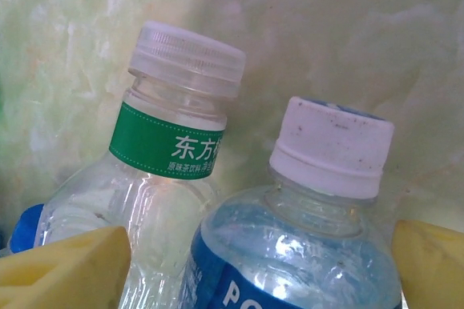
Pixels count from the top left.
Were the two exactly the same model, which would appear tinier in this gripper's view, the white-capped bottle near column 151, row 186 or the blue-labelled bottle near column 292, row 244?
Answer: the white-capped bottle
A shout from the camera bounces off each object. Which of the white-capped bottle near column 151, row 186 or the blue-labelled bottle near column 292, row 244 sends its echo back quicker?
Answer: the blue-labelled bottle
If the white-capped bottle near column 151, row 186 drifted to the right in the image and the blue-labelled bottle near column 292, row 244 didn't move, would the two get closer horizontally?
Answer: yes
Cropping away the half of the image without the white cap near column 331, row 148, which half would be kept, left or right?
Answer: right
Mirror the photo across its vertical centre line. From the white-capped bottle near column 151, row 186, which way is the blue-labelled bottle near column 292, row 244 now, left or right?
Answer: left
